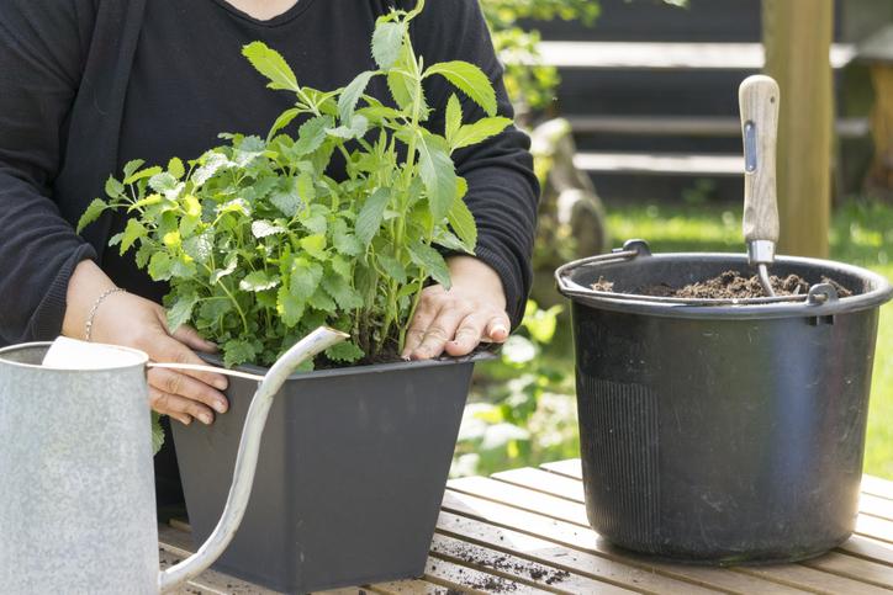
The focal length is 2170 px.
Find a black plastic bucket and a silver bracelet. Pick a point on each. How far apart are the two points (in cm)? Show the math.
Black plastic bucket: at (722, 407), depth ≈ 195.0 cm
Silver bracelet: at (94, 312), depth ≈ 196.1 cm
Offset in the image plane ≈ 57.4 cm
Depth offset = 196.1 − 195.0 = 1.1 cm
Distance = √(offset in the image plane² + depth offset²) = √(57.4² + 1.1²) = 57.4 cm
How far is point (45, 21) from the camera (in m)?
2.07
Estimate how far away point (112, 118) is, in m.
2.11
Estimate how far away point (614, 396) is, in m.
2.00
